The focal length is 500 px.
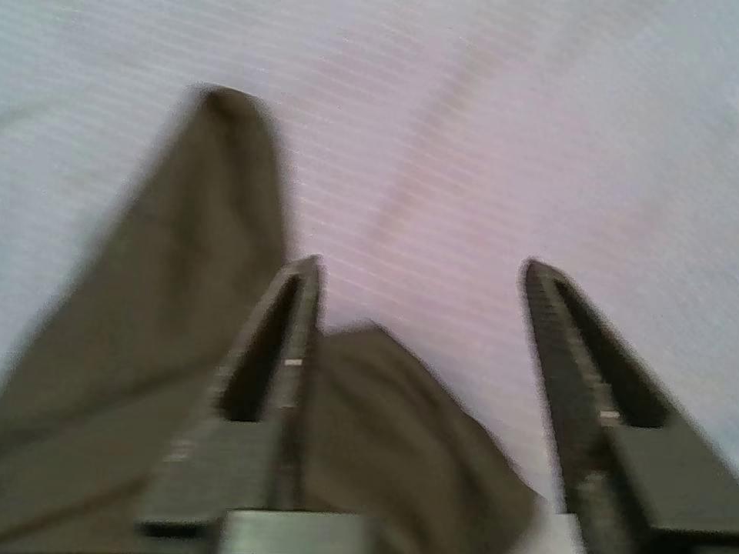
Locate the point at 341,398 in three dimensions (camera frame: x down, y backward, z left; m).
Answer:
(0.056, -0.229, 0.013)

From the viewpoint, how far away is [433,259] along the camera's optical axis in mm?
241

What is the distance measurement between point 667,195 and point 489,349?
0.113 meters

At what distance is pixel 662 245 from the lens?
22.8cm

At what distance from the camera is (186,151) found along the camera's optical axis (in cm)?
26.5

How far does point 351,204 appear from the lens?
25.1 cm

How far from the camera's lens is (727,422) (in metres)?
0.205

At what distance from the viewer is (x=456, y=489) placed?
0.702 feet

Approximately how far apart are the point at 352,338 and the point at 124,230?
0.131 m

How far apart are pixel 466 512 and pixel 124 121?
262mm

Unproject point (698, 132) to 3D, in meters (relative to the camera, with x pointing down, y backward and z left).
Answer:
(-0.071, -0.242, -0.163)

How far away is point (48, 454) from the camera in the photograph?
0.230 metres

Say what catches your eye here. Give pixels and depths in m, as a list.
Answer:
- sheet [580,115]: 0.250 m
- garment [194,268]: 0.249 m

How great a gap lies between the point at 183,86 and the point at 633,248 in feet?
0.812

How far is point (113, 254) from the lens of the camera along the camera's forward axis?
0.257 m
